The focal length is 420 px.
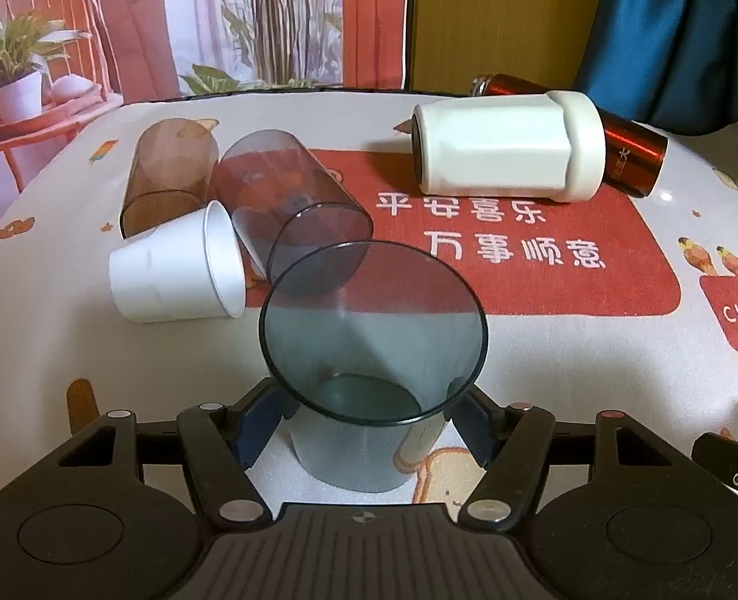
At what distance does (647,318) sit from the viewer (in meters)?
0.239

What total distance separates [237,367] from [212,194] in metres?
0.112

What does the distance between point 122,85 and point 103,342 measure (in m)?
0.587

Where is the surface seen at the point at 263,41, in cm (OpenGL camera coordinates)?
(-16.9, 41.0, -56.2)

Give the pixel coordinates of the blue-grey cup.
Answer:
(369, 359)

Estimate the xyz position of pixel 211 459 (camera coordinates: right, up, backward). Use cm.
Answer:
(-3.2, -3.2, -7.6)

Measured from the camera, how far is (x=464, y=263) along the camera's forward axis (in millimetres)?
268

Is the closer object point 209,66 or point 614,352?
point 614,352

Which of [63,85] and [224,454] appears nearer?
[224,454]

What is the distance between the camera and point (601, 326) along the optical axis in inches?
9.25

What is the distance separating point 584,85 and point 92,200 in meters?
0.579

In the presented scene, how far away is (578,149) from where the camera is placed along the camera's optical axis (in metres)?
0.254

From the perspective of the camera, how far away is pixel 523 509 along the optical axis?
6.1 cm

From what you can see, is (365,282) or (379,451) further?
(365,282)

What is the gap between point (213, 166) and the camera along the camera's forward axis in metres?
0.269

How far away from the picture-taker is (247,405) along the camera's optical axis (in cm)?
11.0

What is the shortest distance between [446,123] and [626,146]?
18.0 cm

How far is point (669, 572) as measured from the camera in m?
0.038
